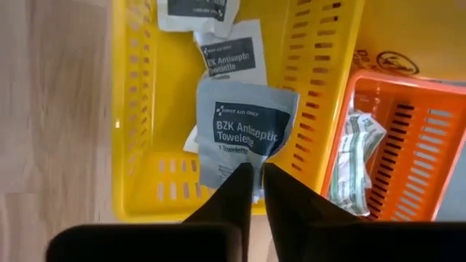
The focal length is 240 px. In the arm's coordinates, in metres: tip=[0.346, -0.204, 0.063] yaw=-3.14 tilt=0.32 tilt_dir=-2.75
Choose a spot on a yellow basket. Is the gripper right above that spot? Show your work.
Yellow basket: pixel (139, 109)
Spot straight below the gripper: (224, 135)
Gap right in the picture ≈ -0.053 m
Gap up in the picture ≈ 0.025 m
Picture right, in the arm's axes = (cos(yaw), sin(yaw)) = (cos(-3.14), sin(-3.14)) = (-1.000, -0.002)
Picture up, in the arm's axes = (-sin(yaw), cos(yaw)) = (0.002, -1.000)
Move = gap right × picture right + gap up × picture up = -0.053 × (-1.000, -0.002) + 0.025 × (0.002, -1.000) = (0.053, -0.025) m
New position = tip + move = (0.346, -0.204) + (0.053, -0.025) = (0.399, -0.229) m
Length of the move = √(0.053² + (-0.025)²) = 0.059 m
Lined up (within 0.02 m)? 0.059 ≥ 0.02, so no
